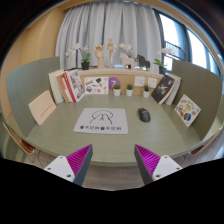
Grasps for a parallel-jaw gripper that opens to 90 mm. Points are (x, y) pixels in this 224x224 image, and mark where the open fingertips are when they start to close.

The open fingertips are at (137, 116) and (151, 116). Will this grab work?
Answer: Yes

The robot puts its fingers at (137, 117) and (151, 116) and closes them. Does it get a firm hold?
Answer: Yes

